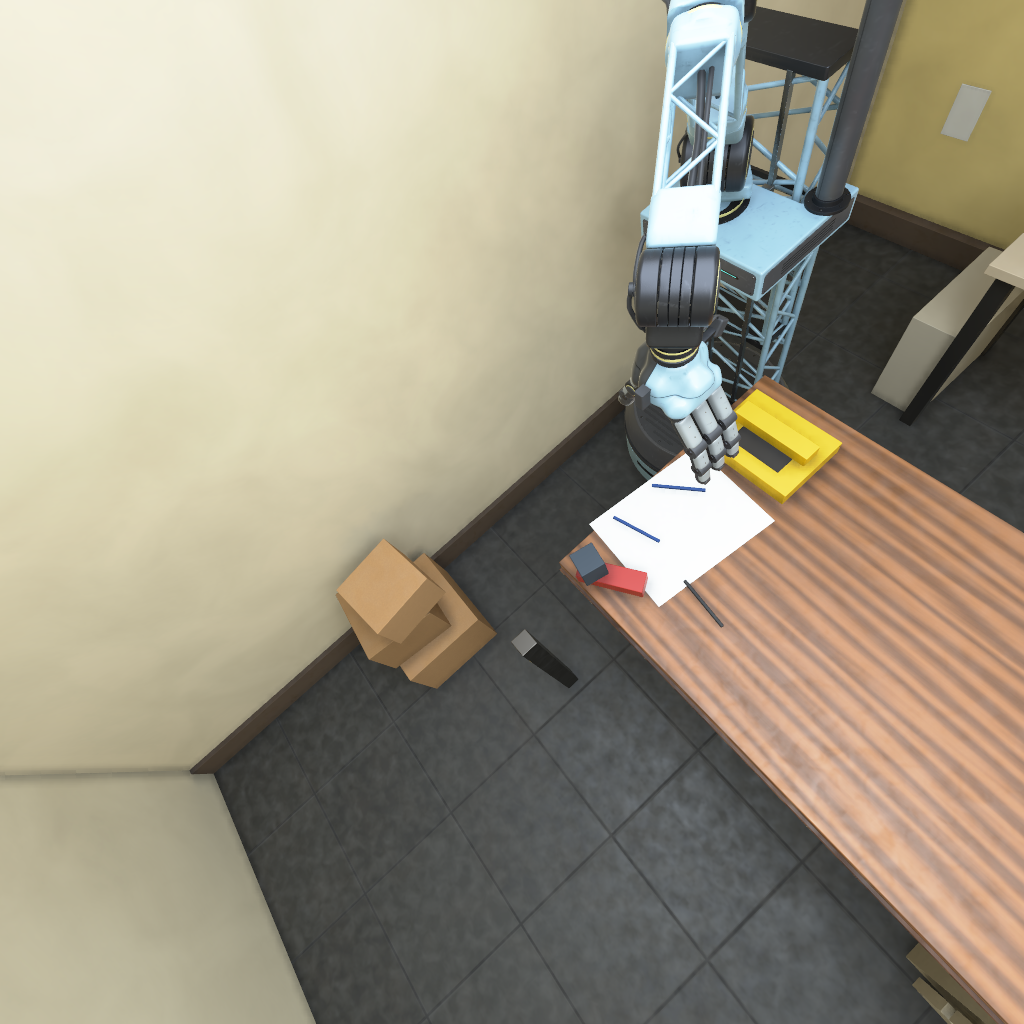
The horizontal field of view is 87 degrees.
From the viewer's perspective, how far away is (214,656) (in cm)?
176.0

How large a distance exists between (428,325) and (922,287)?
2.184 metres

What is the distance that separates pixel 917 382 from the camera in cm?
193.2

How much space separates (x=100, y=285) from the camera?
93.2cm

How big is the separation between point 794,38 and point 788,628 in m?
1.157

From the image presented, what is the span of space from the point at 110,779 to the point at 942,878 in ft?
7.475

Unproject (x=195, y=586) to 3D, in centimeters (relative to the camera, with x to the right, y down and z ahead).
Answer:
(-89.7, 21.1, 151.3)

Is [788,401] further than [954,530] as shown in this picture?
Yes

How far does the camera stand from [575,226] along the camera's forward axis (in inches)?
60.60

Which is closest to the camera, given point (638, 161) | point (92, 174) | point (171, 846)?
point (92, 174)

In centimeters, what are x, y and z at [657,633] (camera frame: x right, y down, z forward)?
(33.1, 27.7, 121.6)

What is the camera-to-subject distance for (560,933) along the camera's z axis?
1684mm

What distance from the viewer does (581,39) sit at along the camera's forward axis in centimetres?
119.1

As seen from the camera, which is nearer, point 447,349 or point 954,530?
point 954,530

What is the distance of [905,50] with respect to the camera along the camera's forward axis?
1.921 metres

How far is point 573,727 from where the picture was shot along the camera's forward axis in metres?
1.919

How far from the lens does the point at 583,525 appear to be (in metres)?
2.226

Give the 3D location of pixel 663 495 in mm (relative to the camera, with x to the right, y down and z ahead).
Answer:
(381, -42, 1344)

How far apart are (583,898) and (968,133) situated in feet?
9.804

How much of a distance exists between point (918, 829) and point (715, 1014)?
1.029 m

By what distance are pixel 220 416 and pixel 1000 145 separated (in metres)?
2.724

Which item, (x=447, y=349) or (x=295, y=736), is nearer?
(x=447, y=349)

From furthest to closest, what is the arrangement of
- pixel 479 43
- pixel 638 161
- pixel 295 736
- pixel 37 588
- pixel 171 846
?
pixel 295 736
pixel 171 846
pixel 638 161
pixel 37 588
pixel 479 43
